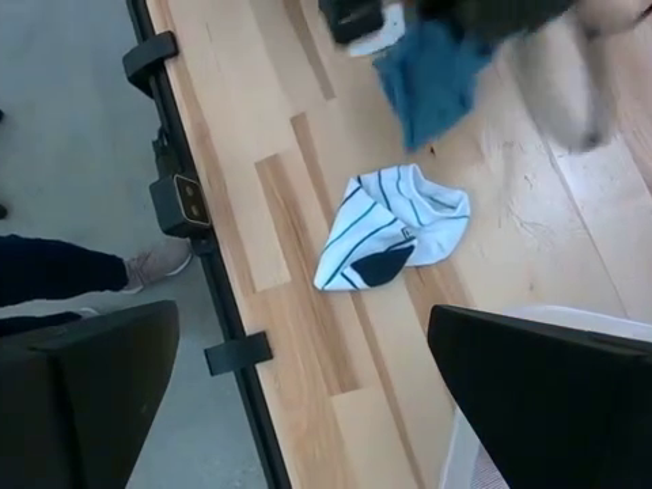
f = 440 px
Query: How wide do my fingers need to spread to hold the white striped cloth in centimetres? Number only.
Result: 9.0
